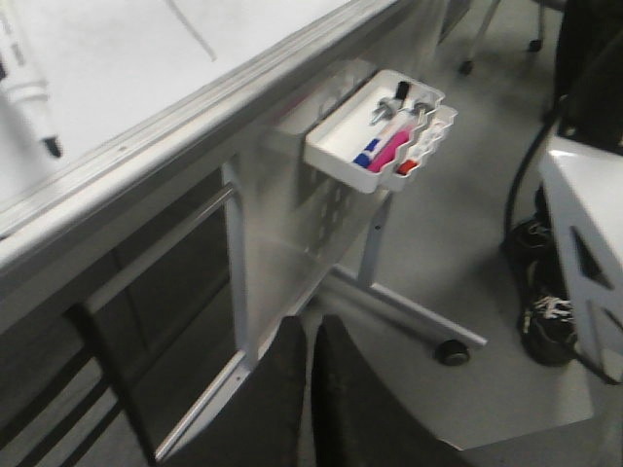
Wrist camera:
I want to know how far the wheeled stand leg at (448, 345) is from the camera.
a. 113.2 centimetres
b. 60.6 centimetres
Answer:
a
Range to the white tray at (384, 146)?
a. 25.2 centimetres
b. 36.0 centimetres
c. 51.2 centimetres
d. 17.7 centimetres
Answer:
c
Please give distance of the white tray at (384, 146) from point (318, 329).
a. 42.6 centimetres
b. 86.7 centimetres
Answer:
a
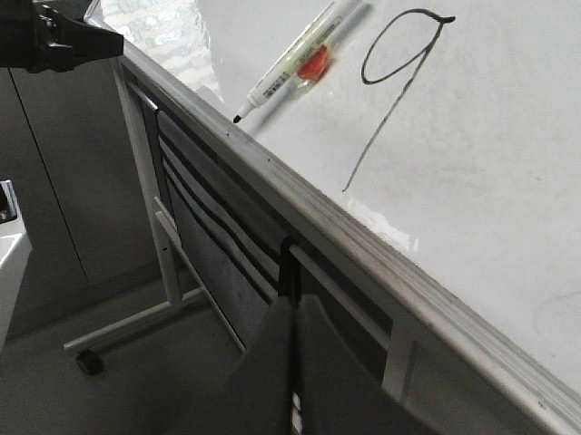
I want to know how far point (565, 176) is from the camera.
a. 35.9 centimetres
b. 20.8 centimetres
Answer:
b
Range to the castor at (88, 363)?
a. 121.1 centimetres
b. 20.3 centimetres
c. 36.8 centimetres
d. 66.8 centimetres
Answer:
a
Please give distance of point (208, 381) from the castor at (88, 363).
a. 33.4 centimetres
b. 48.9 centimetres
Answer:
a
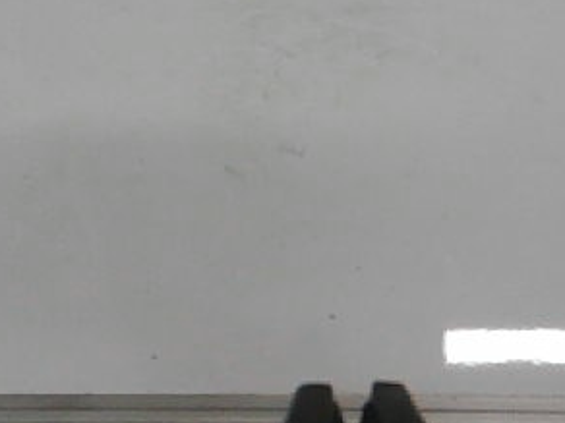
I want to know how far the whiteboard at (308, 85) is from the camera.
a. 12.8 centimetres
b. 28.7 centimetres
c. 42.9 centimetres
d. 19.1 centimetres
Answer:
d
Range to point (138, 373)?
a. 19.0 centimetres
b. 4.9 centimetres
c. 7.7 centimetres
d. 12.1 centimetres
Answer:
a
Please give distance of the whiteboard at (308, 85) from point (138, 373).
a. 11.6 centimetres
b. 6.6 centimetres
Answer:
b
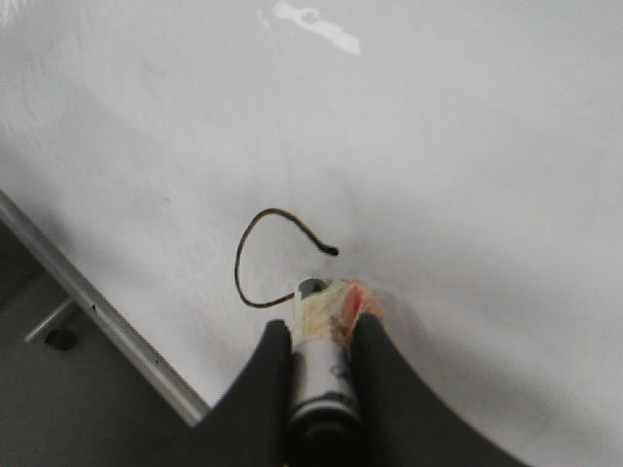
I want to know how far point (137, 205) is from the camera.
a. 47.5 centimetres
b. 26.1 centimetres
c. 86.4 centimetres
d. 157.2 centimetres
Answer:
b
Range to point (458, 100)?
a. 27.5 centimetres
b. 16.3 centimetres
Answer:
b
Please give distance of the white marker at (321, 374) from point (137, 205).
a. 20.4 centimetres
b. 154.8 centimetres
c. 78.8 centimetres
d. 40.1 centimetres
Answer:
a
